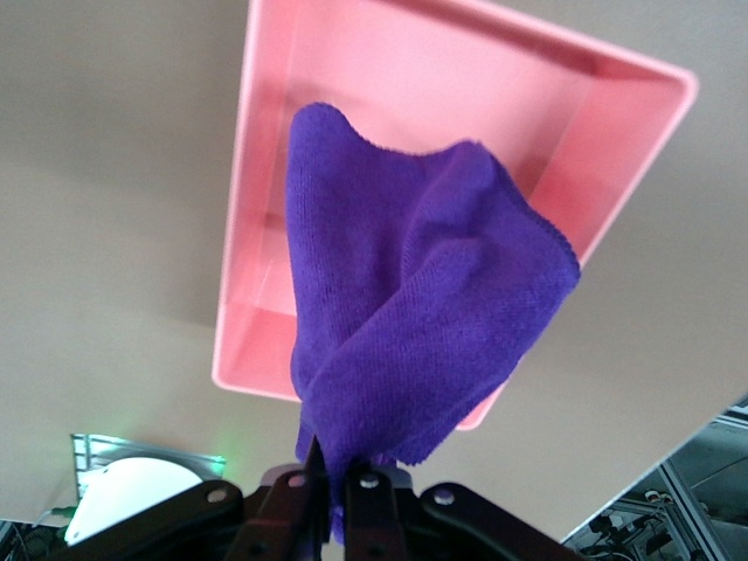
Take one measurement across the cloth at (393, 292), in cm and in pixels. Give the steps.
True span ≈ 8.9 cm
Edges: (296, 296), (573, 287)
Span in the image = √((573 - 296)² + (296 - 287)²) = 277 px
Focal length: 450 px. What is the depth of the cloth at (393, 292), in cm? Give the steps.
Distance from the camera = focal length · true span / span in the image = 450 · 8.9 / 277 = 14.5 cm
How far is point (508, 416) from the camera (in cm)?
55.8
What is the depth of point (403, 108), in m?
0.340
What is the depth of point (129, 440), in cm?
57.9
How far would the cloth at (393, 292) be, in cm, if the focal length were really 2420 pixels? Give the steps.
Distance from the camera = focal length · true span / span in the image = 2420 · 8.9 / 277 = 77.8 cm
